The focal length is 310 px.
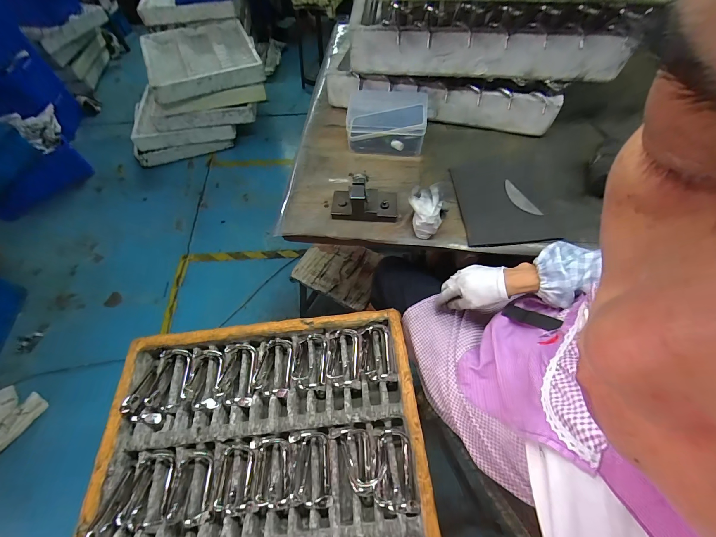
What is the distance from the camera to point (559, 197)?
64.6cm

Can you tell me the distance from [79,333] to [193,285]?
19.85 inches

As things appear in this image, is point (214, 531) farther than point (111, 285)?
No

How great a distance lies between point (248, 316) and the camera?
4.733ft

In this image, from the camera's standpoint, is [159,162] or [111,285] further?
[159,162]

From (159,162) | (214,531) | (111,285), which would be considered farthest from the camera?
(159,162)

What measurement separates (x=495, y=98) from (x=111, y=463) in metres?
1.049

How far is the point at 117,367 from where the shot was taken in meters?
1.338

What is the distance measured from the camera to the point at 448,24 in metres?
0.643

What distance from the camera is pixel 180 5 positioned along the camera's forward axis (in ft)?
5.982

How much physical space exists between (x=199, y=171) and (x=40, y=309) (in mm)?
1027

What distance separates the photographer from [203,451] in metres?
0.550

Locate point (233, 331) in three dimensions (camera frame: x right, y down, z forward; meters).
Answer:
(-0.254, 0.129, 0.629)

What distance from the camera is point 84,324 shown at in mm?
1407

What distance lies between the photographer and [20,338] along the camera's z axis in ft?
4.481

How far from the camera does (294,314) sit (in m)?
1.517

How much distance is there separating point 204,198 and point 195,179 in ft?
0.574

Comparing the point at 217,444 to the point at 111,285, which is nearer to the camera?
the point at 217,444

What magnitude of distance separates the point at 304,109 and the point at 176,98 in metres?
1.020

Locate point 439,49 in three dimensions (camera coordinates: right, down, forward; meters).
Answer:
(0.165, -0.443, 0.625)

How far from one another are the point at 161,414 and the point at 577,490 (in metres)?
0.650

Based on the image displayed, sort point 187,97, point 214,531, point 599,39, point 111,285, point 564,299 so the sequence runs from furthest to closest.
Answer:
point 187,97 → point 111,285 → point 599,39 → point 214,531 → point 564,299

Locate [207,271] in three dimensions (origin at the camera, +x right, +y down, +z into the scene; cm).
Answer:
(-75.8, 1.7, 155.3)
